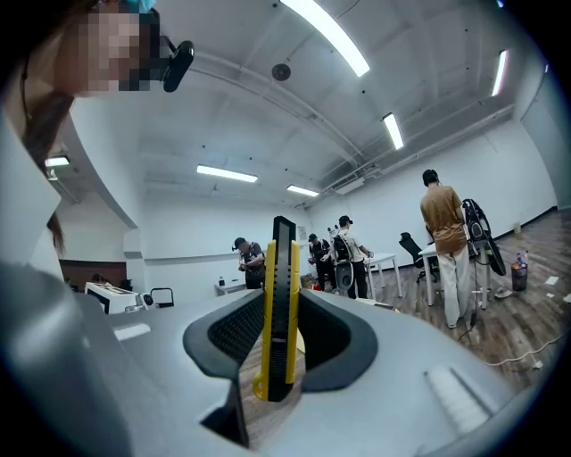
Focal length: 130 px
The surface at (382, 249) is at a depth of 10.5 feet.
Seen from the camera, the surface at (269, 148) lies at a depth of 8.3 feet.
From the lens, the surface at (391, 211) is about 9.9 feet away.
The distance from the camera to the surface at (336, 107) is 6.2 feet.
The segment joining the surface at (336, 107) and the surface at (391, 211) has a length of 9.3 feet.
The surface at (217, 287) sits 9.0 feet from the camera.
